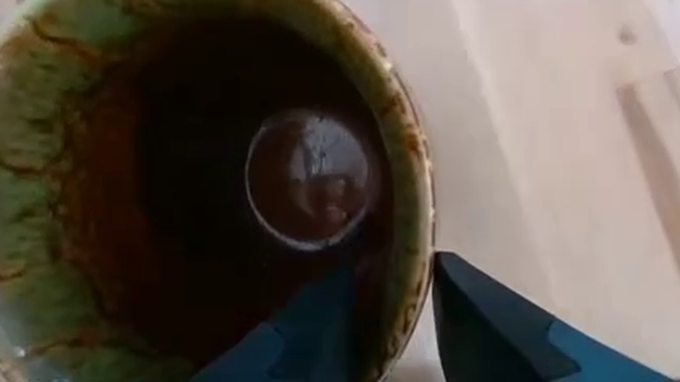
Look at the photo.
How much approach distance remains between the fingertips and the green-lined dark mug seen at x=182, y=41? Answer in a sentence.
The fingertips would draw level with the green-lined dark mug after a forward move of 3.6 centimeters.

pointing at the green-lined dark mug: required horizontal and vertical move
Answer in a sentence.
To point right at the green-lined dark mug, I need to shift 5.0 centimeters left and 4.4 centimeters up.

